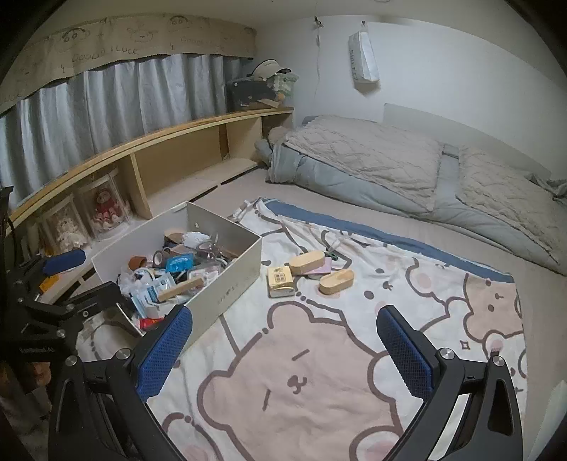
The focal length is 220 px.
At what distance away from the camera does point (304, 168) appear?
0.875m

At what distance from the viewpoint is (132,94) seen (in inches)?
24.19

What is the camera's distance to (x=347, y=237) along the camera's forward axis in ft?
1.951

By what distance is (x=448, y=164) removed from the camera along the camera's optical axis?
791mm

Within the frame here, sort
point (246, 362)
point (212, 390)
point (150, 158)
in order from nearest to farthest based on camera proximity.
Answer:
point (212, 390) → point (246, 362) → point (150, 158)

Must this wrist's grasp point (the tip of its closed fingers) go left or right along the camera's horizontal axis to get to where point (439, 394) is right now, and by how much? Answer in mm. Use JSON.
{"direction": "right", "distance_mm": 48}

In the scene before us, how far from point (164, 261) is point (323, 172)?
681 millimetres

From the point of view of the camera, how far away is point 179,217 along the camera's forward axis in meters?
0.545

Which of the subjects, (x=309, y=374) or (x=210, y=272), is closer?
(x=309, y=374)

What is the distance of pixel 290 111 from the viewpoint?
1.173 metres

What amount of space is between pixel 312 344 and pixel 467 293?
17.17 inches

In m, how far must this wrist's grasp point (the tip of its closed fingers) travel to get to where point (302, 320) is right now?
0.308

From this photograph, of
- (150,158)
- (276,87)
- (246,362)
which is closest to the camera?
(246,362)

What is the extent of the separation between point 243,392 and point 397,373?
10.41 inches

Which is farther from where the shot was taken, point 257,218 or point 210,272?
point 257,218

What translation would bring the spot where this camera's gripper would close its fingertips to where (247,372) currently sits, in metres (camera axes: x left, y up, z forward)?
(0.064, -0.177, 0.190)

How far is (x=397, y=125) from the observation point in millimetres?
936

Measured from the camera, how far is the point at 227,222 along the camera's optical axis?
49.5 centimetres

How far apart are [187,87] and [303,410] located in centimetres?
132.0

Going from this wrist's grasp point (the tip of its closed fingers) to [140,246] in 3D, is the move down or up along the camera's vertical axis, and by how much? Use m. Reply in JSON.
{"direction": "up", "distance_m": 0.031}

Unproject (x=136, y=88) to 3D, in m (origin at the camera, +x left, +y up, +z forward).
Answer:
(0.662, 0.693, 0.617)

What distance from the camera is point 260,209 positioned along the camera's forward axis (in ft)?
2.255

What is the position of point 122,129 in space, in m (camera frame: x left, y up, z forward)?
(0.697, 0.492, 0.645)

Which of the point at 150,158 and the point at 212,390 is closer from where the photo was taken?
the point at 212,390

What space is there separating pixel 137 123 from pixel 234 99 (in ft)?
2.054

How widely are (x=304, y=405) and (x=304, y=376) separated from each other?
0.053 m

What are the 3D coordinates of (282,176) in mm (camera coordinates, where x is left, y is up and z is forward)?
(11, 292, 917)
